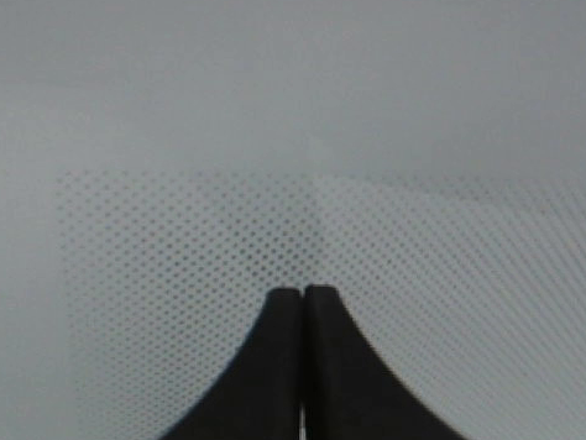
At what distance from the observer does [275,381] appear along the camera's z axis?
0.278 ft

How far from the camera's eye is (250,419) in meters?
0.08

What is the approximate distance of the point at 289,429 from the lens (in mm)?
74

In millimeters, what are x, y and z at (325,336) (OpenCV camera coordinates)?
(5, 18, 97)

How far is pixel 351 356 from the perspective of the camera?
0.09 meters

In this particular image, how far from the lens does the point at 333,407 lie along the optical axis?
0.08 metres

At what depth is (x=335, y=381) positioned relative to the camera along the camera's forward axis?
85 millimetres

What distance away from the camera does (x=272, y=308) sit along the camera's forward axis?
109 mm

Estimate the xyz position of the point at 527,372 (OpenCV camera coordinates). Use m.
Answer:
(0.107, 0.069, 0.286)

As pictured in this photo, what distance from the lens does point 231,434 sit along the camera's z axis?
0.07 metres

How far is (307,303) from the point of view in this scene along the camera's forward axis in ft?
0.37
